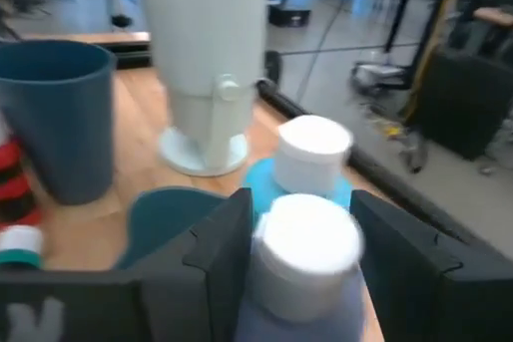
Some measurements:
Query: How far must I translate sideways so my jaws align with the small bottle located at (15, 256) in centimetres? Return JSON. Count right as positive.
Result: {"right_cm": -17.6}
Query: Relative to the claw's center line in the wrist camera, how far up or down is the small bottle located at (15, 256) in centimetres? Return JSON. Use signs: + is down.
Result: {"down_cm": 7.1}
